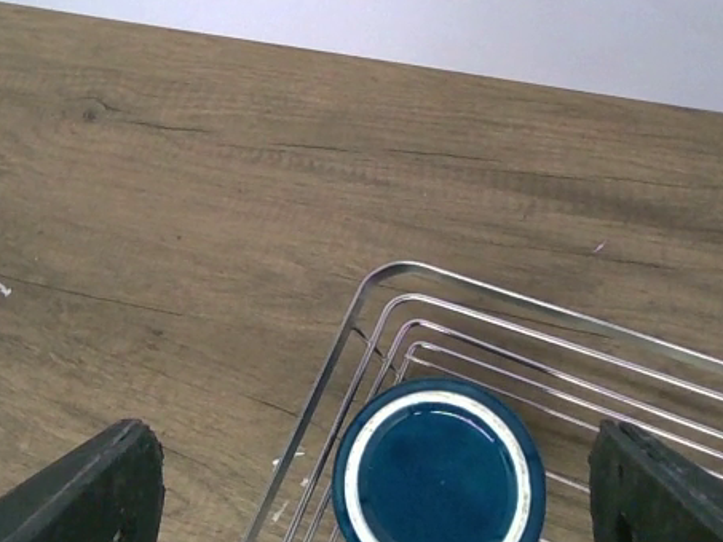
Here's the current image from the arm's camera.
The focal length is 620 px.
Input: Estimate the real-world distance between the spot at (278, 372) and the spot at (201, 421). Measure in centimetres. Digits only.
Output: 5.4
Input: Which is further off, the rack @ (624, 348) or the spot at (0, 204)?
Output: spot at (0, 204)
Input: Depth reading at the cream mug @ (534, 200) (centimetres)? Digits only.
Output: not in this picture
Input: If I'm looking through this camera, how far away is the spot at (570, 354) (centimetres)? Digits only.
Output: 36.2
